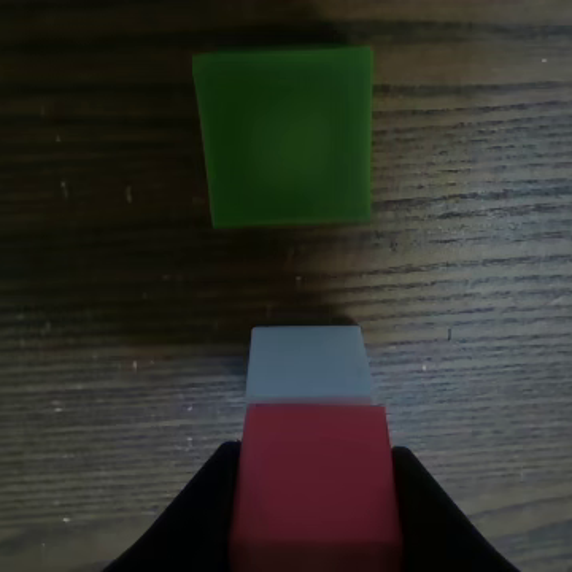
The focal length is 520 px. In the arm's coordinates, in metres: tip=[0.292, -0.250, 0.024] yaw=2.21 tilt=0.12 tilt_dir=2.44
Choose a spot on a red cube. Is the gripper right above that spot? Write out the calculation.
Red cube: pixel (315, 458)
Going straight down, the gripper lands at: (301, 369)
Error right in the image ≈ 0.000 m
Error up in the image ≈ 0.012 m (as if seen from straight overhead; perspective puts the point's pixel below the landing spot)
Image right, in the arm's axes = (cos(yaw), sin(yaw)) = (cos(2.21), sin(2.21)) = (-0.597, 0.803)
Image up, in the arm's axes = (-sin(yaw), cos(yaw)) = (-0.803, -0.597)
Move = error right · image right + error up · image up = 0.000 · (-0.597, 0.803) + 0.012 · (-0.803, -0.597) = (-0.010, -0.007) m
New position = tip + move = (0.292, -0.250) + (-0.010, -0.007) = (0.282, -0.257) m
Distance to move = √((-0.010)² + (-0.007)²) = 0.012 m
Lined up (within 0.02 m)? 0.012 < 0.02, so yes
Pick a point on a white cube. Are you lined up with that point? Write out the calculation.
White cube: pixel (310, 363)
Going straight down, the gripper lands at: (301, 369)
Error right in the image ≈ 0.001 m
Error up in the image ≈ 0.013 m
Image right, in the arm's axes = (cos(yaw), sin(yaw)) = (cos(2.21), sin(2.21)) = (-0.597, 0.803)
Image up, in the arm's axes = (-sin(yaw), cos(yaw)) = (-0.803, -0.597)
Move = error right · image right + error up · image up = 0.001 · (-0.597, 0.803) + 0.013 · (-0.803, -0.597) = (-0.011, -0.007) m
New position = tip + move = (0.292, -0.250) + (-0.011, -0.007) = (0.281, -0.257) m
Distance to move = √((-0.011)² + (-0.007)²) = 0.013 m
Lined up (within 0.02 m)? 0.013 < 0.02, so yes
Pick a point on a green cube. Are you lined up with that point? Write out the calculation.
Green cube: pixel (286, 137)
Going straight down, the gripper lands at: (301, 369)
Error right in the image ≈ -0.003 m
Error up in the image ≈ 0.062 m
Image right, in the arm's axes = (cos(yaw), sin(yaw)) = (cos(2.21), sin(2.21)) = (-0.597, 0.803)
Image up, in the arm's axes = (-sin(yaw), cos(yaw)) = (-0.803, -0.597)
Move = error right · image right + error up · image up = -0.003 · (-0.597, 0.803) + 0.062 · (-0.803, -0.597) = (-0.048, -0.039) m
New position = tip + move = (0.292, -0.250) + (-0.048, -0.039) = (0.244, -0.289) m
Distance to move = √((-0.048)² + (-0.039)²) = 0.062 m
Lined up (within 0.02 m)? 0.062 ≥ 0.02, so no
